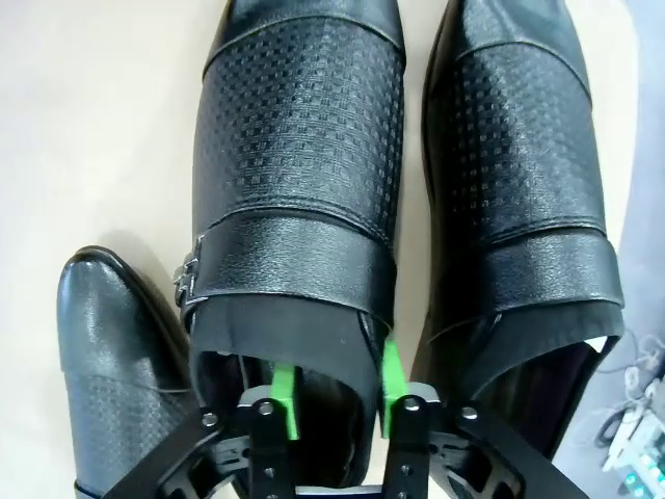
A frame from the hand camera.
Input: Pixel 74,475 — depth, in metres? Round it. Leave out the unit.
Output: 0.26
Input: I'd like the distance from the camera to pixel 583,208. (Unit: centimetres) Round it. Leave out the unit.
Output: 11
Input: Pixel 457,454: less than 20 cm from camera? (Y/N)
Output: Y.
